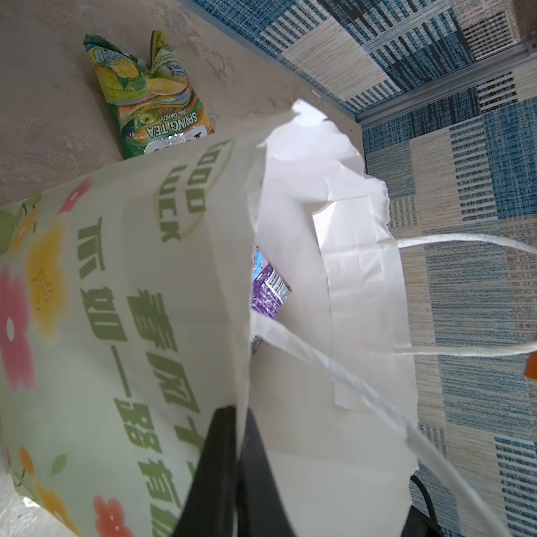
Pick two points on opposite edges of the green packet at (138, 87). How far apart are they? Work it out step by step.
Real span ≈ 9.7 cm
Edge pixels: (105, 99), (184, 71)
Span in the image = √((184 − 105)² + (99 − 71)²) = 84 px
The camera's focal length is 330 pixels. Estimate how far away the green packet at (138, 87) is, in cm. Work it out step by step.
Depth = focal length × real span ÷ span in the image = 330 × 9.7 ÷ 84 = 38.1 cm
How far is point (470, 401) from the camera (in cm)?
69.0
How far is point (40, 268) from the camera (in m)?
0.163
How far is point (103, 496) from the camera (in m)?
0.142
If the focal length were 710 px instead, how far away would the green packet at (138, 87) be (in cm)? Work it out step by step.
Depth = focal length × real span ÷ span in the image = 710 × 9.7 ÷ 84 = 82.0 cm
